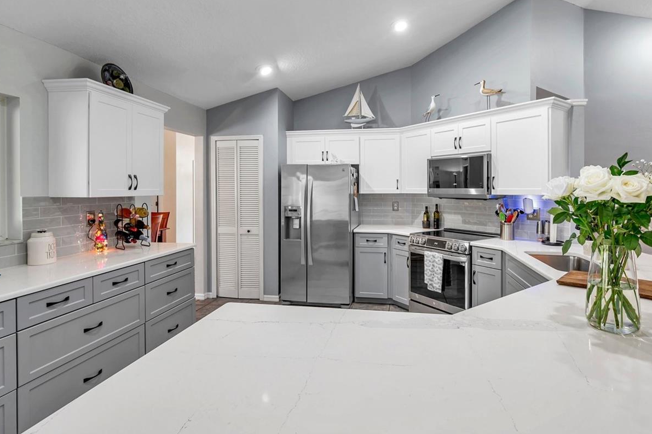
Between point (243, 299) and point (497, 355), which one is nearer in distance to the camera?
point (497, 355)

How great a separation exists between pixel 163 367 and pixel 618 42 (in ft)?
16.6

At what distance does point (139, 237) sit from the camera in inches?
126

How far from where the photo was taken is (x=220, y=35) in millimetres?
2724

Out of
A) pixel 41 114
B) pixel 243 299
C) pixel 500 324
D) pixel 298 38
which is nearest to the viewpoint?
pixel 500 324

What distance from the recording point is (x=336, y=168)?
4.06 meters

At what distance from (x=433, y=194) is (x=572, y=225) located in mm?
1347

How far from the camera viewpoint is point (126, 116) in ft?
9.20

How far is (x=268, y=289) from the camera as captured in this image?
4.51 meters

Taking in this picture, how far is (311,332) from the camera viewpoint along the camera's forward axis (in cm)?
114

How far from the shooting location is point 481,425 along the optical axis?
67 centimetres

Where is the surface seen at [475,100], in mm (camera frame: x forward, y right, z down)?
(3605, 1646, -1277)

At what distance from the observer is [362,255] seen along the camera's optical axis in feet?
14.0

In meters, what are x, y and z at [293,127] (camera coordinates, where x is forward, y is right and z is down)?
(4.89, -0.44, -1.29)

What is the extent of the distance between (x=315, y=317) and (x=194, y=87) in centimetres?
326

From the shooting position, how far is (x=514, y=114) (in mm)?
3036

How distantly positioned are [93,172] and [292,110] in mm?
2824

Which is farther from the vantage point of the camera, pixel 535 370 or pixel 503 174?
pixel 503 174

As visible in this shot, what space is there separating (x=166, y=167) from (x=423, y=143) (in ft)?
11.8

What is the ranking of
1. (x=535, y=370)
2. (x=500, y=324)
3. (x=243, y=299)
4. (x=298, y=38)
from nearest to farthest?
(x=535, y=370) < (x=500, y=324) < (x=298, y=38) < (x=243, y=299)

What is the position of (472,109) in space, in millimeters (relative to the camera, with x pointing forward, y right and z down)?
(3641, 1628, -1196)

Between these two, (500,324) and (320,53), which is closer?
(500,324)

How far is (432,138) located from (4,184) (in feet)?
12.1
